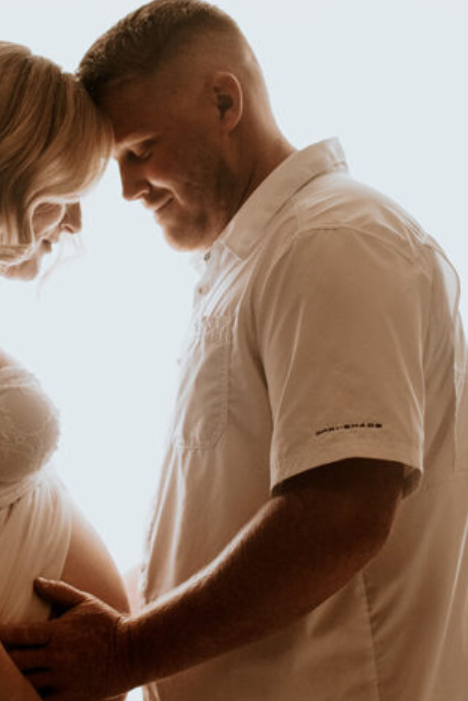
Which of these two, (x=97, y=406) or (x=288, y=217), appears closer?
(x=288, y=217)

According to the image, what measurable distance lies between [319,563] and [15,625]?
35 cm

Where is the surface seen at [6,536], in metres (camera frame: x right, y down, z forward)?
(-0.25, 0.21, 1.46)

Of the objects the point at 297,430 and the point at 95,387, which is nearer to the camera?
the point at 297,430

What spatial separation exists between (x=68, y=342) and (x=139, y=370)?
0.11 meters

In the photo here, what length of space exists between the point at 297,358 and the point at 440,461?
0.86ft

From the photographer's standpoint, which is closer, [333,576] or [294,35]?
[333,576]

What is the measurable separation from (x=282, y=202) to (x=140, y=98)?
0.72 feet

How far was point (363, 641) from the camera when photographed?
1464 millimetres

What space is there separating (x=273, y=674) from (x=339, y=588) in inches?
5.9

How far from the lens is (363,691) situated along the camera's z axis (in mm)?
1461

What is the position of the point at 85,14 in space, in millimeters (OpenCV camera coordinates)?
(-216, -489, 1852)

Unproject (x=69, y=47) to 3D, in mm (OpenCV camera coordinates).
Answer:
(-237, -439, 1849)

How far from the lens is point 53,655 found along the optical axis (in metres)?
1.41

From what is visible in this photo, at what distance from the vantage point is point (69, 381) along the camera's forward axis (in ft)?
6.27

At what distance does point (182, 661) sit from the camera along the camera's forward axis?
55.4 inches

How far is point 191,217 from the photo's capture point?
167 cm

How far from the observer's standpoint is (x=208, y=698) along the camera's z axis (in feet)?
4.87

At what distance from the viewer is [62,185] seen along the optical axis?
1.52 m

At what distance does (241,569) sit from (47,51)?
870 millimetres

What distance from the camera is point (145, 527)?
5.36 feet
